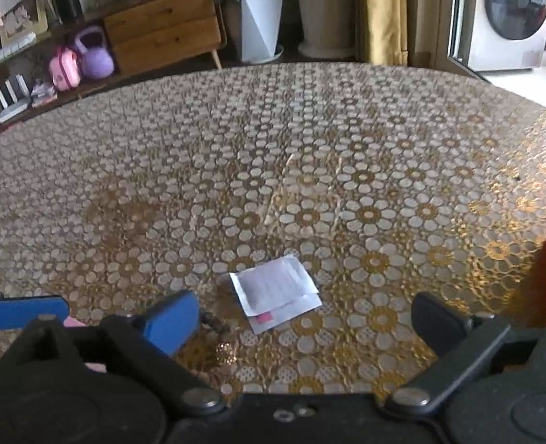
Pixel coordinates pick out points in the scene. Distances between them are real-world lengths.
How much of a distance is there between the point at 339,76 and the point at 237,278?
1.061 feet

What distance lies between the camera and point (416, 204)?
276 mm

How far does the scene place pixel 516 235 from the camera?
0.24 meters

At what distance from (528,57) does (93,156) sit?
201.8cm

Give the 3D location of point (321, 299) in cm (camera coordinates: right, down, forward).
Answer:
(3.2, 5.2, 23.3)

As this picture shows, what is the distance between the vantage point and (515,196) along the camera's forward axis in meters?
0.26

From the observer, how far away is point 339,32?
1.46 m

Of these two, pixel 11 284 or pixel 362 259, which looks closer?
pixel 362 259

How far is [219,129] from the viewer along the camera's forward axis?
0.39 m

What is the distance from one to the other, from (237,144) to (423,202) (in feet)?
0.64

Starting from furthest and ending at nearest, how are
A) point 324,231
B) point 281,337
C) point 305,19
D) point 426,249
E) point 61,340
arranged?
1. point 305,19
2. point 324,231
3. point 426,249
4. point 281,337
5. point 61,340

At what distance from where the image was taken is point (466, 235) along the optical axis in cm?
24.8

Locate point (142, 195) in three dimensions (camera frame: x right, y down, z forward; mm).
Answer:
(-130, -25, 335)

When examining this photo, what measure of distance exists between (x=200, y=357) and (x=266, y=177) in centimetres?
17.3

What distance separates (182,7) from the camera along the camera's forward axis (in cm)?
130.5

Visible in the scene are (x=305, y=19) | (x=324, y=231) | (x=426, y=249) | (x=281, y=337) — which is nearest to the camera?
(x=281, y=337)

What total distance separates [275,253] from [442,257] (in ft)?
0.41

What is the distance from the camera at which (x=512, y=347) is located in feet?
0.23

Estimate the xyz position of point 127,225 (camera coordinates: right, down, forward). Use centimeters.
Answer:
(-13.4, 0.4, 31.0)

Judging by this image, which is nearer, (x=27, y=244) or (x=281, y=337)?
(x=281, y=337)

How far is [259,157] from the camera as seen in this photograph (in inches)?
13.59

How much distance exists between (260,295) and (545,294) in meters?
0.21

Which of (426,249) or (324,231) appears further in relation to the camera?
(324,231)
